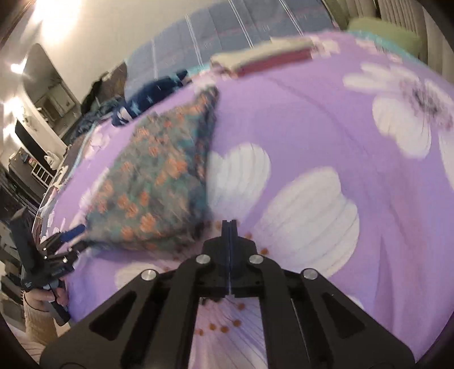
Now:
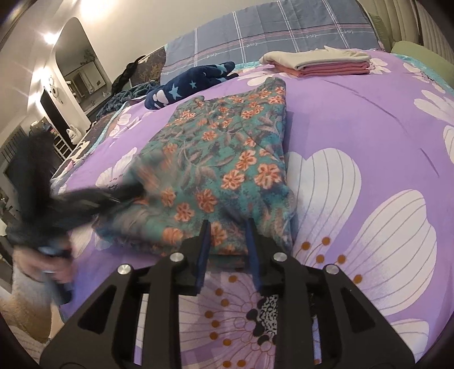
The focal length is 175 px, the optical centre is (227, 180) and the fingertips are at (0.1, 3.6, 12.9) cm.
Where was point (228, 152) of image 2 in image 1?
[161, 160]
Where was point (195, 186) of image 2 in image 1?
[140, 189]
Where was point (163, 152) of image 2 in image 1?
[121, 169]
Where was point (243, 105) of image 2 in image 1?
[179, 118]
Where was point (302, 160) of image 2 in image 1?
[220, 157]
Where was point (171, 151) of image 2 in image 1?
[127, 167]
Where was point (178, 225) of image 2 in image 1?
[129, 222]
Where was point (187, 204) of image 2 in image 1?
[134, 204]
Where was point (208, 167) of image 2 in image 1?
[148, 175]
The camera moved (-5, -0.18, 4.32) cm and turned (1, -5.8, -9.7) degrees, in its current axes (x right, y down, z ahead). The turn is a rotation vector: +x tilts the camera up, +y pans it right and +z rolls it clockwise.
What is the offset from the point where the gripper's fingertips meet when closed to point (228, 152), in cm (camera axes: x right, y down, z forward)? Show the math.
Match in image 1: (161, 160)
Lens distortion: too large to triangulate
Estimated depth: about 16.2 cm
Right of the camera = (x - centre x) * depth / focal length = (228 - 227) * 16.2 / 175 = 0.1 cm
Down from the camera = (y - centre y) * depth / focal length = (152 - 180) * 16.2 / 175 = -2.6 cm
Offset = (right, down, depth) - fingertips = (0.1, -2.6, 16.2) - (0.1, 3.6, 12.9) = (0.0, -6.2, 3.3) cm
Would closing now pinch that exact spot? no
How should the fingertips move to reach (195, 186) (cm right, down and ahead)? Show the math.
Match in image 1: (140, 189)
Lens distortion: too large to triangulate
Estimated depth: about 14.7 cm
Right of the camera = (x - centre x) * depth / focal length = (195 - 227) * 14.7 / 175 = -2.7 cm
Down from the camera = (y - centre y) * depth / focal length = (186 - 180) * 14.7 / 175 = 0.5 cm
Offset = (right, down, depth) - fingertips = (-2.7, 0.5, 14.7) - (0.1, 3.6, 12.9) = (-2.8, -3.1, 1.8) cm
Would closing now pinch that exact spot? no
